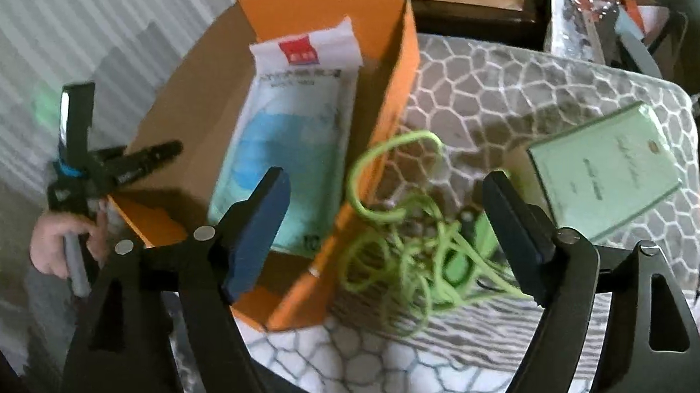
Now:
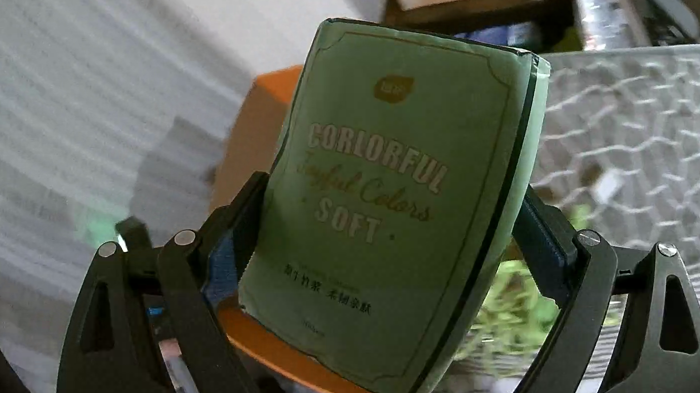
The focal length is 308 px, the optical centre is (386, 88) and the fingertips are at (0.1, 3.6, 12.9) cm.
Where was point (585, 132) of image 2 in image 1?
[522, 116]
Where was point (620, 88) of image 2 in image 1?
[568, 89]
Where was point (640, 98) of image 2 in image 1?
[583, 103]
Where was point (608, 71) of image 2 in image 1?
[560, 73]
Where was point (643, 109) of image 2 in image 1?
[584, 113]
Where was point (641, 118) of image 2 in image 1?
[581, 120]
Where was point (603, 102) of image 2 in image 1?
[549, 97]
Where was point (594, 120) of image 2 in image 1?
[534, 108]
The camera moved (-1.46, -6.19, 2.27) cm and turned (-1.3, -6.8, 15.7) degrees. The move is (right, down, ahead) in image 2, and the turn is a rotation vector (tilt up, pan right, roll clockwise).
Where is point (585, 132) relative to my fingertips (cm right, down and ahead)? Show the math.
Same point in image 1: (522, 116)
Lens distortion: too large to triangulate
Depth by eye ≈ 24.3 cm
Right of the camera ≈ 18.7 cm
Down from the camera ≈ 4.1 cm
From the fingertips = (right, down, depth) - fingertips = (18.7, 4.1, 24.3) - (0.1, 3.6, 12.9) = (18.6, 0.5, 11.4) cm
Is that point where the fingertips would close? no
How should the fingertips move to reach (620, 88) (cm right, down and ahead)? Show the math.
Same point in image 1: (568, 89)
Lens distortion: too large to triangulate
Depth by eye ≈ 24.3 cm
Right of the camera ≈ 23.5 cm
Down from the camera ≈ 0.0 cm
From the fingertips = (right, down, depth) - fingertips = (23.5, 0.0, 24.3) - (0.1, 3.6, 12.9) = (23.4, -3.6, 11.4) cm
Is that point where the fingertips would close? no
